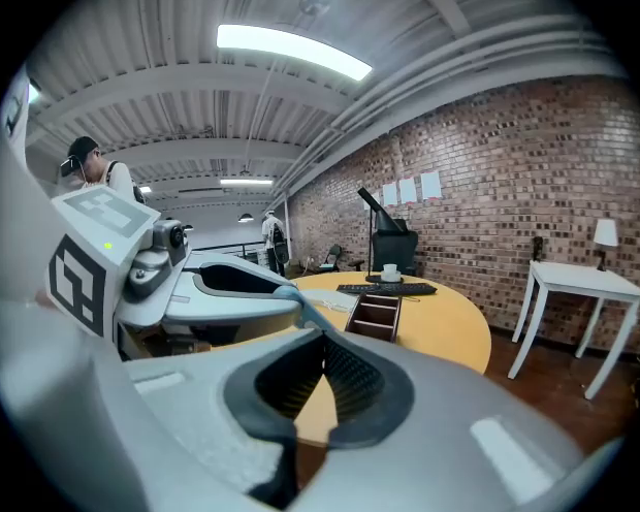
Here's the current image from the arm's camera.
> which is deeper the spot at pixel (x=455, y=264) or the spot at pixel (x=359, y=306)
the spot at pixel (x=455, y=264)
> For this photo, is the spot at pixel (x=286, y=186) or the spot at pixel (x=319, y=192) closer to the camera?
the spot at pixel (x=319, y=192)
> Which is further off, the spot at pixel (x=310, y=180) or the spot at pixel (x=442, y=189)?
the spot at pixel (x=310, y=180)
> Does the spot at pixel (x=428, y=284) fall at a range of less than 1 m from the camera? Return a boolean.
true
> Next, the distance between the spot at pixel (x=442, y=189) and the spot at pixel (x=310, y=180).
2.99 m
